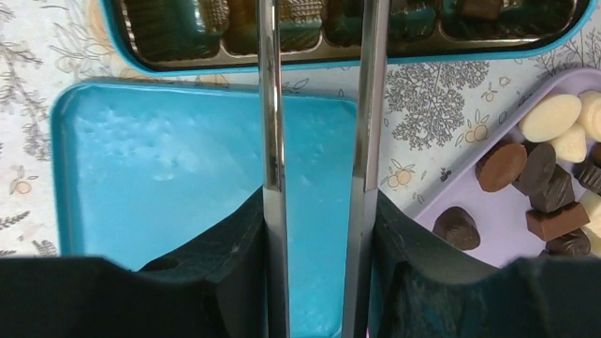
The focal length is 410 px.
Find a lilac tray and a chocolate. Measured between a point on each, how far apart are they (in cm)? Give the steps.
Lilac tray: pixel (498, 208), depth ~ 28.7 cm
Chocolate: pixel (454, 229), depth ~ 26.7 cm
Gap across the image ~ 4.0 cm
Depth gap = 28.7 - 26.7 = 2.0 cm
Total distance = sqrt(gap across the image**2 + depth gap**2) = sqrt(4.0**2 + 2.0**2) = 4.5 cm
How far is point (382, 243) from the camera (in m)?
0.086
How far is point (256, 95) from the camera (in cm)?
23.8
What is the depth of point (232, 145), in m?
0.244
